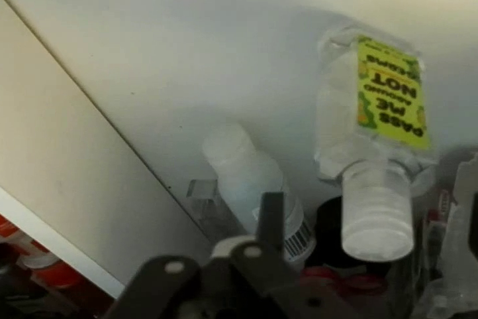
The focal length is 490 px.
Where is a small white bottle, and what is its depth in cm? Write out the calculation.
Location: (246, 169)
Opposite edges: (234, 215), (285, 181)
Size in pixels = √((285 - 234)² + (215 - 181)²) = 61 px
Actual size ≈ 3.4 cm
Distance from the camera = focal length · actual size / size in pixels = 490 · 3.4 / 61 = 27.3 cm
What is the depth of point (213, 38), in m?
0.22
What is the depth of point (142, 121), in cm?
26.2
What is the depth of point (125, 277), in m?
0.26
